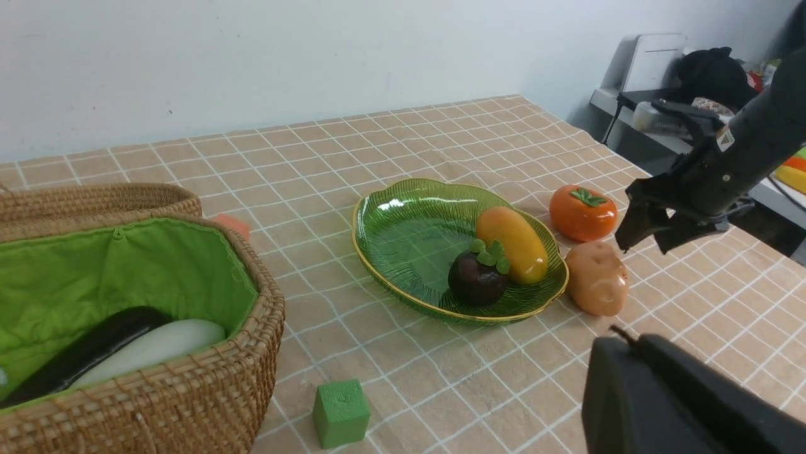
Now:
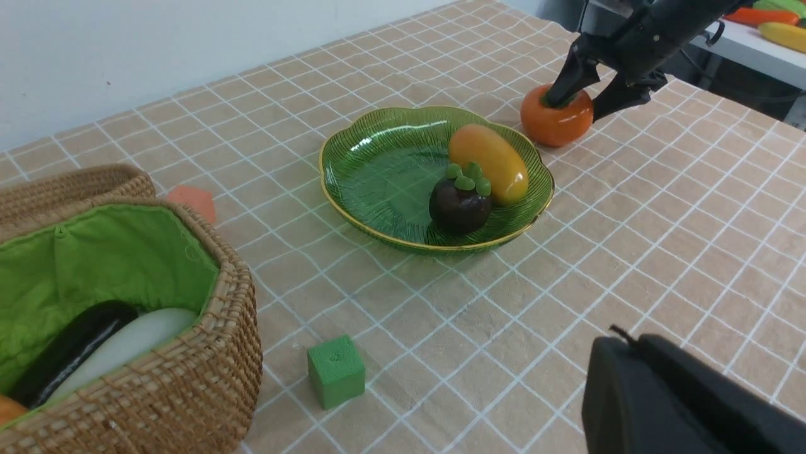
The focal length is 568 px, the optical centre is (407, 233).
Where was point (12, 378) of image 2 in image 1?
[38, 362]
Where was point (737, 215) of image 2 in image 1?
[738, 336]
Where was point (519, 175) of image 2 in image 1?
[539, 260]
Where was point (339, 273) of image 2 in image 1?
[354, 321]
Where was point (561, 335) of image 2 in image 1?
[559, 420]
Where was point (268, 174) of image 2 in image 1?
[302, 219]
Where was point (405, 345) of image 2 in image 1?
[408, 402]
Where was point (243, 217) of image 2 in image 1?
[273, 254]
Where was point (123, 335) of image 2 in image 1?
[155, 339]
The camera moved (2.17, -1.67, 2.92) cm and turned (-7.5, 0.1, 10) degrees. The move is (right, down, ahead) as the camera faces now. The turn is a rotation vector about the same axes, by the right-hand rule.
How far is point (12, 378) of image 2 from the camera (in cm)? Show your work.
Same point in image 1: (38, 362)
Lens distortion: small
Corrected for the turn = (38, 362) rotated by (7.5, -0.1, -10) degrees = (68, 346)
Parallax in x = 68 − 12 = 56 px
Pixels from centre = 68 − 407 = -339 px
Depth = (focal length × move right − pixels from centre × move ahead) / parallax = (568 × 2.17 − (-339) × 2.92) / 56 = (1232.56 − (-989.88)) / 56 = 2222.44 / 56 = 39.7 cm
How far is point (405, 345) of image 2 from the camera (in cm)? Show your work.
Same point in image 1: (408, 402)
Lens distortion: small
Corrected for the turn = (408, 402) rotated by (7.5, -0.1, -10) degrees = (429, 321)
Parallax in x = 429 − 405 = 24 px
Pixels from centre = 429 − 407 = 22 px
Depth = (focal length × move right − pixels from centre × move ahead) / parallax = (568 × 2.17 − 22 × 2.92) / 24 = (1232.56 − 64.24) / 24 = 1168.32 / 24 = 48.7 cm
